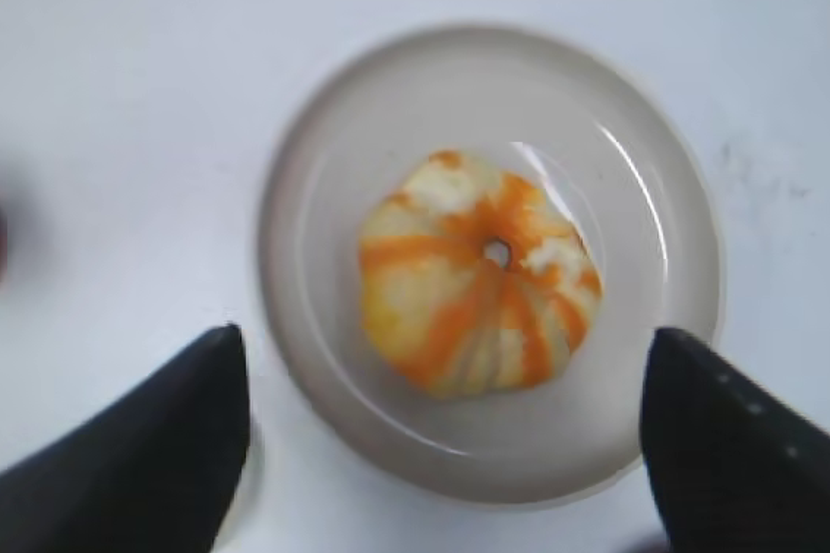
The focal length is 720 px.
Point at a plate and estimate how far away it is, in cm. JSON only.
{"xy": [649, 176], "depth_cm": 37.5}
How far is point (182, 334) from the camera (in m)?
0.34
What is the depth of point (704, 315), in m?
0.35
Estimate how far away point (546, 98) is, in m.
0.38
